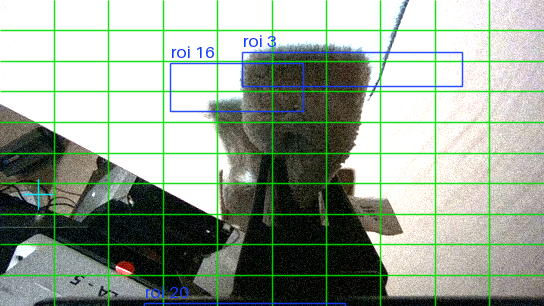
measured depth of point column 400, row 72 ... 9.4 in
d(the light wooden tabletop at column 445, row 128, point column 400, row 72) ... 2.7 in
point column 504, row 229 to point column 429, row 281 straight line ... 3.5 in
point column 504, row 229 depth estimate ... 10.7 in
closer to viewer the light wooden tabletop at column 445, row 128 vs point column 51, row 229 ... the light wooden tabletop at column 445, row 128
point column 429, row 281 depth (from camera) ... 11.2 in
